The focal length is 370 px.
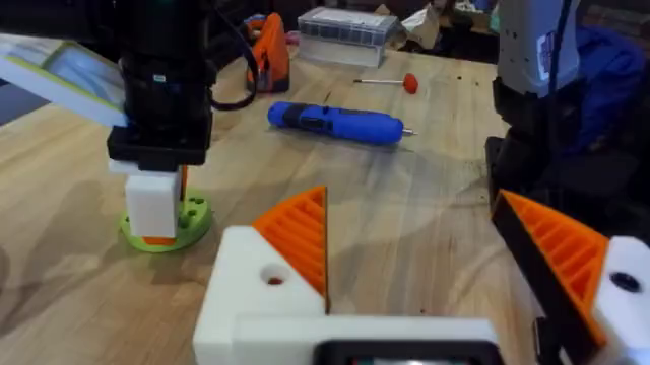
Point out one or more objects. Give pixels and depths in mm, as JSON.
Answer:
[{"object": "red-handled rod", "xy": [386, 82], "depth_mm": 754}]

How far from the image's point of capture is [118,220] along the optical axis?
0.40 m

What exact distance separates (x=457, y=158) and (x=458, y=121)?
0.410 feet

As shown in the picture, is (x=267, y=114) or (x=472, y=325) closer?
(x=472, y=325)

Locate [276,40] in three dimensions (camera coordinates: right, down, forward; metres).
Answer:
(-0.082, -0.263, 0.666)

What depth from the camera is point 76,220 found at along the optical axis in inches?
15.73

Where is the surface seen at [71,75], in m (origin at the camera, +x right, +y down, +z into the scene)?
(-0.177, -0.078, 0.261)

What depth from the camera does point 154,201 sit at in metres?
0.29

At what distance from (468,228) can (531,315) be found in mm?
113

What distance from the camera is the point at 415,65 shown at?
2.785ft

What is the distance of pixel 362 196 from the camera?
457 millimetres

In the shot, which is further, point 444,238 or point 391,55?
point 391,55

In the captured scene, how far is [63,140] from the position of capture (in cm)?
52.7

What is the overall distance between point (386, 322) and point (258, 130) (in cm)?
50.1

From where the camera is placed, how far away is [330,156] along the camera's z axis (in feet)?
1.72

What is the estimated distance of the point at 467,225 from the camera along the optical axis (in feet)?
1.39

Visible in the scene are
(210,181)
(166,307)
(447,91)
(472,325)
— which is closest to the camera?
(472,325)

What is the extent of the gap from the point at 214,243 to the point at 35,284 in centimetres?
15.8
